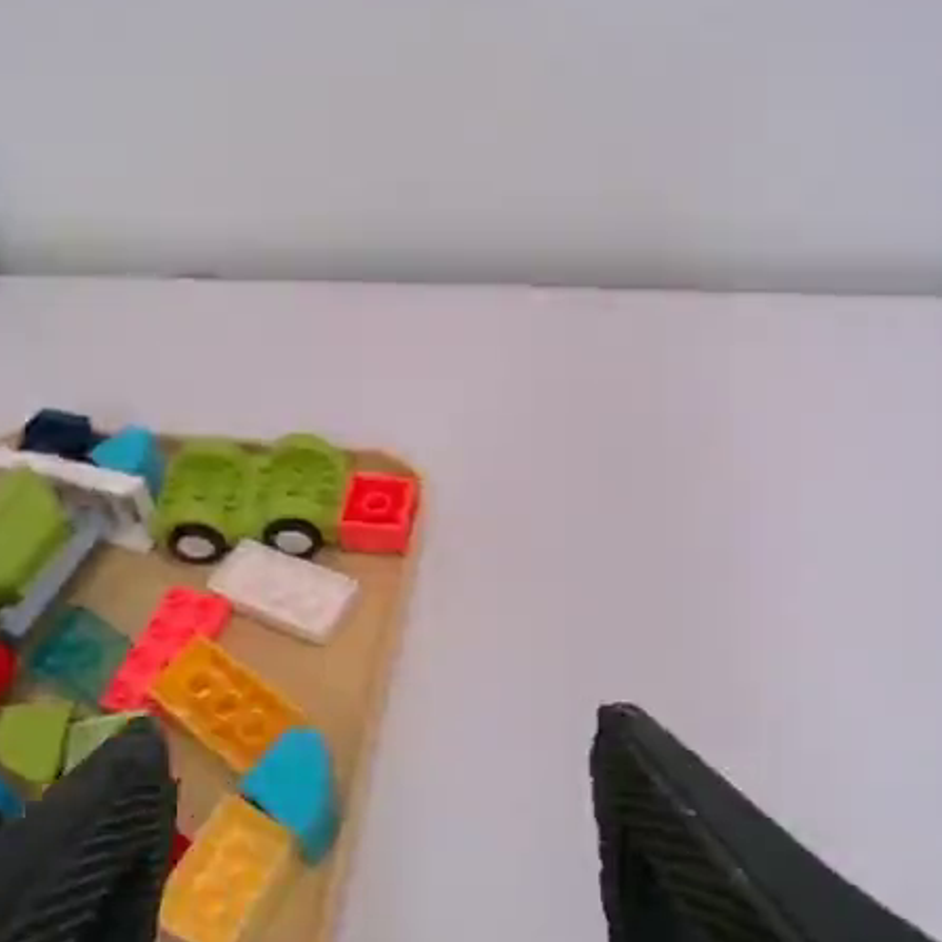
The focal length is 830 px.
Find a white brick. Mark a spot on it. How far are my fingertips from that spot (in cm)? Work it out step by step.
Where the fingertips would meet: at (384, 753), depth ≈ 9.5 cm
White brick: at (283, 591), depth ≈ 37.8 cm
Ahead = object depth − fingertip depth = 37.8 − 9.5 = 28.3 cm
Right of the fingertips ≈ -4.5 cm
Down from the fingertips ≈ 2.8 cm
Total distance = √(ahead² + right² + down²) = √(28.3² + (-4.5)² + 2.8²) = 28.8 cm
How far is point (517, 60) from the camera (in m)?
0.466
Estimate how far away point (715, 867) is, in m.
0.063
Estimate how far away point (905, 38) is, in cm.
41.9
